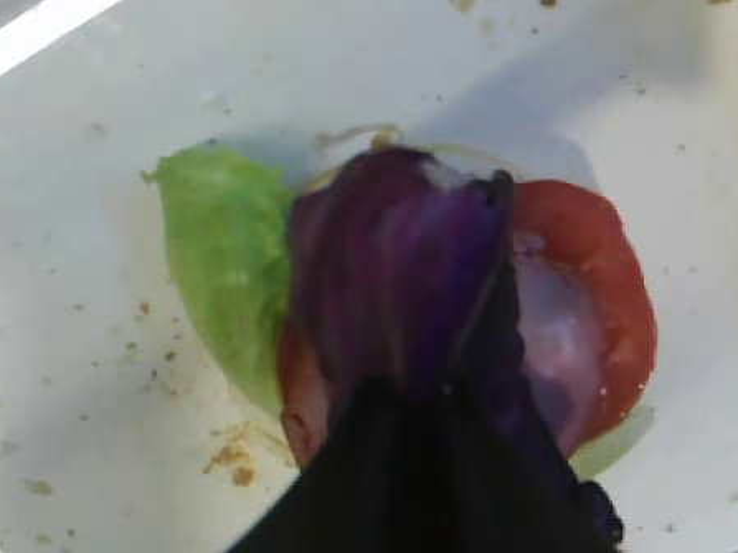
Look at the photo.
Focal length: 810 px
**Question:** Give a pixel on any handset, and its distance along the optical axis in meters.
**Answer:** Not found

**Question:** What's the camera's distance to point (664, 431) in meters?
**Answer:** 0.206 metres

**Question:** how far away is point (438, 93) from the camera in this shot
Report lengths in meters.
**Answer:** 0.175 metres

